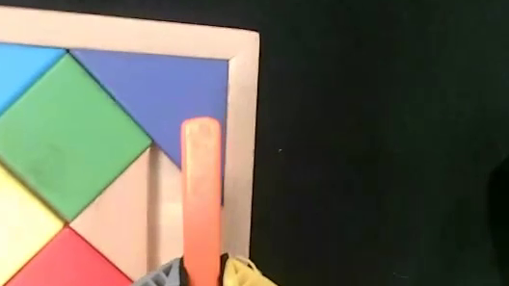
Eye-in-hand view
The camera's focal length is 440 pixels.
A puck slides from the green square horizontally toward the left border of the image. Will it go over the image's central vertical line?
Answer: no
To put the green square dead centre, is aiming the camera a bit more to the right the correct fix?
Answer: no
